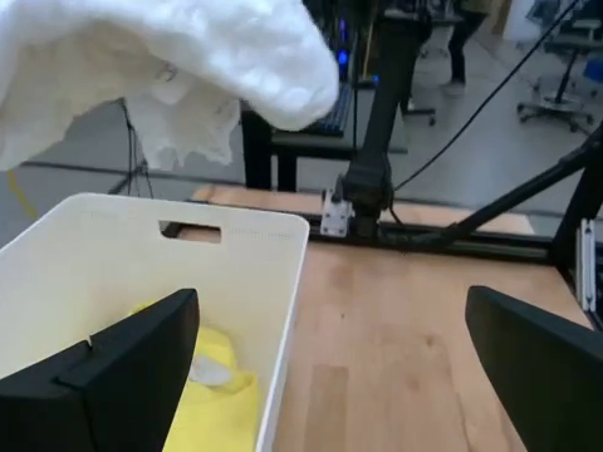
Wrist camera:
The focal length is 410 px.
[INFO] more distant: the point at 464,432 or the point at 539,146: point at 539,146
[INFO] depth difference (the point at 48,260 farther than the point at 548,340) (inches): 14.8
[INFO] less depth (the point at 392,240 vs the point at 113,362): point at 113,362
[INFO] depth at the point at 181,283 (inches): 21.3
